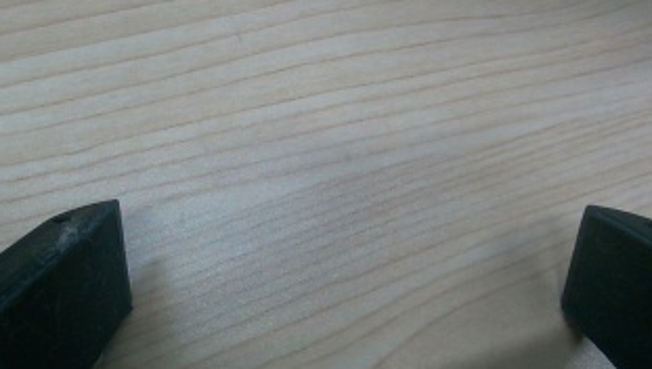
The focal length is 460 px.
Question: The spot at <414, 135>: less than 10 inches from camera?
Answer: Yes.

Question: Now find how far the spot at <472, 149> is from the spot at <294, 160>. I need it in inches. No need to be exact.
Answer: Roughly 2 inches.

Question: What's the 3D distance the spot at <414, 135> to the spot at <579, 265>? I need it in inches. No need to be exact.
Answer: Roughly 2 inches.

Question: How far from the camera would you say the spot at <294, 160> is? I need it in inches. No need to be exact.
Answer: Roughly 4 inches.

Question: Measured from the camera, is the spot at <579, 265> farther than the spot at <472, 149>?
Answer: No.

Question: Taking depth into account, what's the distance between the spot at <560, 24> and the spot at <386, 32>? I need it in inches. No need to be exact.
Answer: Roughly 2 inches.

Question: Is the spot at <386, 32> more distant from the camera than 3.1 inches?
Answer: Yes.

Question: I'm trying to tell which is farther from the camera, the spot at <579, 279> or the spot at <560, 24>.
Answer: The spot at <560, 24>.

